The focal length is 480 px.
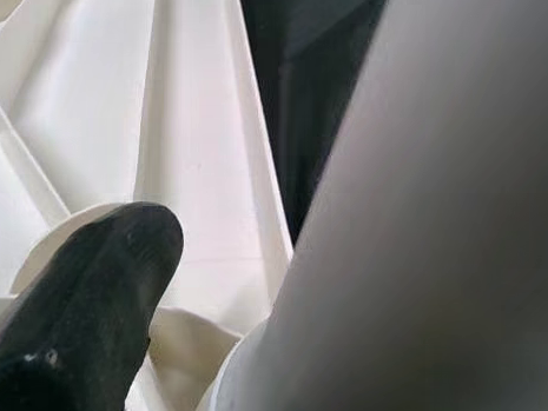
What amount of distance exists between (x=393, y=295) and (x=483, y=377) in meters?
0.014

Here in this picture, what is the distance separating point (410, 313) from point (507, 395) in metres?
0.016

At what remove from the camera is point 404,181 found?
47 millimetres

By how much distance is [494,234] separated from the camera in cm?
4.4

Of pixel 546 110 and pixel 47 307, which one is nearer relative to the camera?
pixel 546 110

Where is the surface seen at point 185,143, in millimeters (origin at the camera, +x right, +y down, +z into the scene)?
(-38, -27, 202)

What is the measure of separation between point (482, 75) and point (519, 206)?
1.2cm

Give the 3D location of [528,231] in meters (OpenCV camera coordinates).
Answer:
(0.022, 0.002, 0.042)

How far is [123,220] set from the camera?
7.8 centimetres

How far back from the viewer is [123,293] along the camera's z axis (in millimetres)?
71

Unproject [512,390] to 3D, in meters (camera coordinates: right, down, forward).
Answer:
(0.026, 0.021, 0.055)

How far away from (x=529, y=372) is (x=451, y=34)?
0.120ft

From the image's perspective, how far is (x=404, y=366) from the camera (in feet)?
0.181

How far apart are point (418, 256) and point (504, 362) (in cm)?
1.5

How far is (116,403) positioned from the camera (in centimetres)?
7.3

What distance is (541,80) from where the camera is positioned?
37 mm

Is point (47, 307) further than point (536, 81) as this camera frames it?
Yes

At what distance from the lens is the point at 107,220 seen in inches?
3.09

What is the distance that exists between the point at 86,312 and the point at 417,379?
0.041 meters

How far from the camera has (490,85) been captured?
4.0cm
